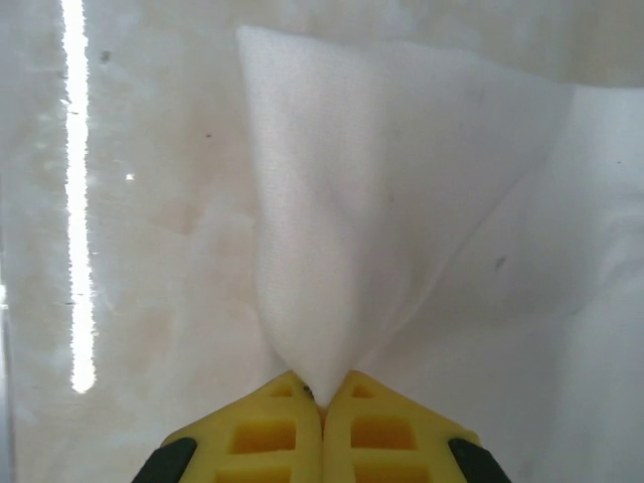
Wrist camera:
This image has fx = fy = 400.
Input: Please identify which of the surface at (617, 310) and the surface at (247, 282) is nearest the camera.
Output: the surface at (247, 282)
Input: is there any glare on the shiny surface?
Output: yes, a bright streak on the left
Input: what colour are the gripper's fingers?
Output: yellow
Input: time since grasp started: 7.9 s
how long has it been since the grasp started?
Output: it's been 7.9 s since the grasp started.
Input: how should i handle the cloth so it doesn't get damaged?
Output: keep a gentle grip on it and move it slowly so it doesn't snag or tear.
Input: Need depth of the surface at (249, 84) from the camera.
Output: 4.4 inches
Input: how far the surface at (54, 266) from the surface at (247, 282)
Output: 2.2 inches
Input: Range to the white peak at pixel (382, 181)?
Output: 4.9 inches
